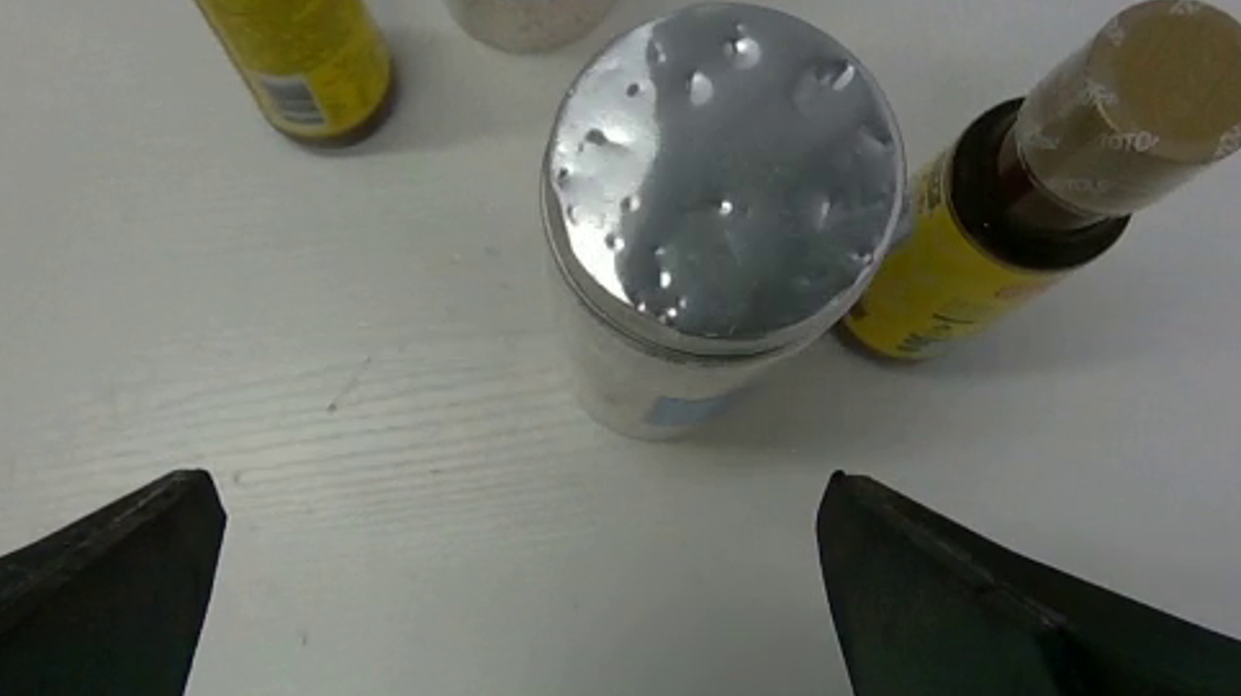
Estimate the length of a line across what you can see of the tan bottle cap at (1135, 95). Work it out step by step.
Real span ≈ 2.6 cm
Opposite edges: (1097, 33), (1187, 178)
Apparent span = √((1187 - 1097)² + (178 - 33)²) = 171 px
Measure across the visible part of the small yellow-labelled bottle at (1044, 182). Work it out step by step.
Real span ≈ 3.5 cm
Opposite edges: (992, 111), (1099, 256)
Apparent span = √((1099 - 992)² + (256 - 111)²) = 180 px
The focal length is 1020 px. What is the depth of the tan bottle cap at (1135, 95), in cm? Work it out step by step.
Distance from the camera = focal length · real span / apparent span = 1020 · 2.6 / 171 = 15.5 cm
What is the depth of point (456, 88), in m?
0.32
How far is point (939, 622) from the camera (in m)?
0.11
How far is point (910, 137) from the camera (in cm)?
30.8
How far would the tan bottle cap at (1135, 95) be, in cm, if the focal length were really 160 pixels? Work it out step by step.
Distance from the camera = focal length · real span / apparent span = 160 · 2.6 / 171 = 2.4 cm
